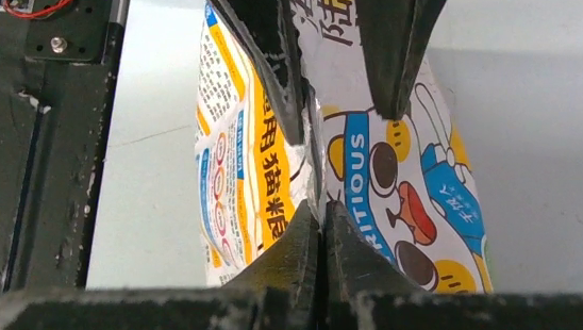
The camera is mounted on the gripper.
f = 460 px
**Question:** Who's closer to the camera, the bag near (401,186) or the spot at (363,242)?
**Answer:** The spot at (363,242)

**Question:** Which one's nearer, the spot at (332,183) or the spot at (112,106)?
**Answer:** The spot at (332,183)

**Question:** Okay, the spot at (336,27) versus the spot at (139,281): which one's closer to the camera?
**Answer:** The spot at (336,27)

